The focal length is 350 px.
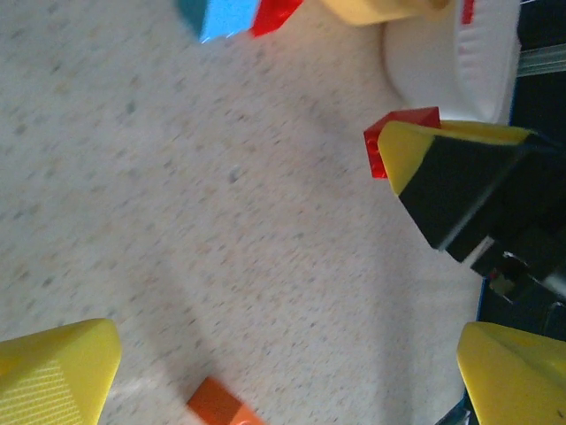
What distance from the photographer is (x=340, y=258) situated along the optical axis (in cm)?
28.1

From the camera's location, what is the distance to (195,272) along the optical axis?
18.1 cm

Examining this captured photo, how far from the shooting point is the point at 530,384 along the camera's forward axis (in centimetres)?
6.7

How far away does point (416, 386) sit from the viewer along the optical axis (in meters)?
0.452

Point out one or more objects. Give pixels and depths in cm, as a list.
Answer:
- light blue brick (225,16): 15.5 cm
- orange brick (220,407): 17.6 cm

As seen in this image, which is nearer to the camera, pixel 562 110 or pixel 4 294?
pixel 4 294

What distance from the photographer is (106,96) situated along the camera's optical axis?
0.140 m

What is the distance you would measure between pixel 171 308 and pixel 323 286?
13.0cm

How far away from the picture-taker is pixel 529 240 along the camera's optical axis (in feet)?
0.463

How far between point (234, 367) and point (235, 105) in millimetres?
154

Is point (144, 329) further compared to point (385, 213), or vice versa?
point (385, 213)

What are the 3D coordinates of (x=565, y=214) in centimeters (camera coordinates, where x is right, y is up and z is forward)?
(12.0, -0.1, 14.5)

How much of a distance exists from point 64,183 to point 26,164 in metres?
0.014

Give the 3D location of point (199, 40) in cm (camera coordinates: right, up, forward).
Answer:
(-4.1, 8.4, 16.7)

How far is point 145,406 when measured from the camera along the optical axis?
0.168 metres

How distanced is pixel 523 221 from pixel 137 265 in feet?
0.568

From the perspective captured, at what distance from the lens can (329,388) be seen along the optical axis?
0.958 feet

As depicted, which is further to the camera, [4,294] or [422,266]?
[422,266]
